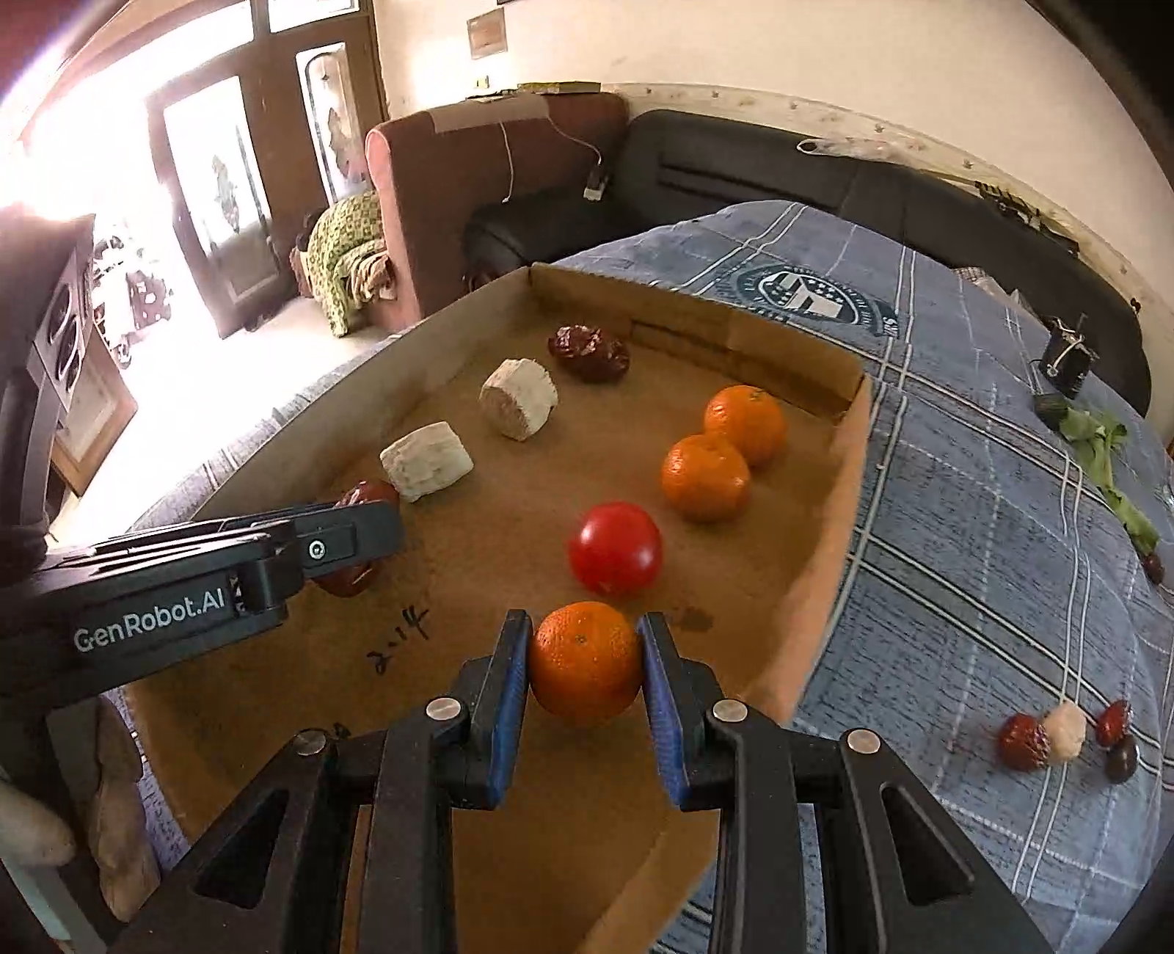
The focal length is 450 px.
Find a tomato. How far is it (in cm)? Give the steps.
Pixel: (613, 551)
Endpoints: (568, 548), (662, 548)
Span in the image = 662 - 568 = 94 px
Real span ≈ 2.9 cm
Depth = focal length × real span / span in the image = 450 × 2.9 / 94 = 13.9 cm
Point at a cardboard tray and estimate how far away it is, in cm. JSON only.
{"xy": [585, 859], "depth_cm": 9.8}
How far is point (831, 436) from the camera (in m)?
0.194
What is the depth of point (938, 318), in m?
0.293
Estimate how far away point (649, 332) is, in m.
0.232
